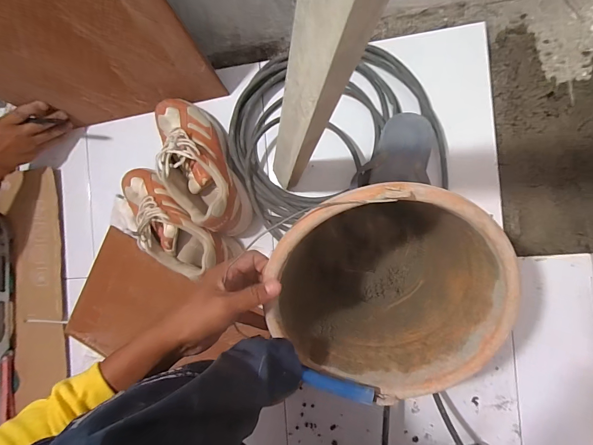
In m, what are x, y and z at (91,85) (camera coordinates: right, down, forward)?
(-0.373, -0.249, 0.579)

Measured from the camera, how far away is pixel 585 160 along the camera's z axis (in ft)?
1.684

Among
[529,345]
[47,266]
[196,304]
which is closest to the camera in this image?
[196,304]

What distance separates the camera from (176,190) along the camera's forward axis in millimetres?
532

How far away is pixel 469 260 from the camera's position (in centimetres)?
41.6

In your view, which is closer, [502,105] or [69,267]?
[502,105]

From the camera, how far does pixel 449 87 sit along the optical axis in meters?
0.558

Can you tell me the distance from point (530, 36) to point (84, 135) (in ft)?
2.900

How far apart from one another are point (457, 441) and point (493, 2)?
0.727 metres

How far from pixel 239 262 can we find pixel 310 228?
3.67 inches

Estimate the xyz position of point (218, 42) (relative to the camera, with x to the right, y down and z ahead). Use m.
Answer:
(-0.151, -0.346, 0.613)

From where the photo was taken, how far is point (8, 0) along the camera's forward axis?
0.416m

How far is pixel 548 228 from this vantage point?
525 mm

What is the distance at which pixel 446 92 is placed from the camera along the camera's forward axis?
559mm

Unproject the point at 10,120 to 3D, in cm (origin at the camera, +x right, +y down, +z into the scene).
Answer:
(-53.0, -18.9, 58.7)

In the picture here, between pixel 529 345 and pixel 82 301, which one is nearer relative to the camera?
pixel 529 345

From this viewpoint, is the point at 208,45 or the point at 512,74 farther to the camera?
the point at 208,45

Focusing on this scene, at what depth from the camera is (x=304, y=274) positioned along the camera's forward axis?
546mm

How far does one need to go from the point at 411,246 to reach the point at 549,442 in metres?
0.394

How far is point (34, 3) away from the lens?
0.418 meters

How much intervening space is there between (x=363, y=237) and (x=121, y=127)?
1.777 ft

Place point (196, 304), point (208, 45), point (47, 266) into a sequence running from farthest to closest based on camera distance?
point (47, 266), point (208, 45), point (196, 304)

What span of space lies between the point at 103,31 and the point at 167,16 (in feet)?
0.327
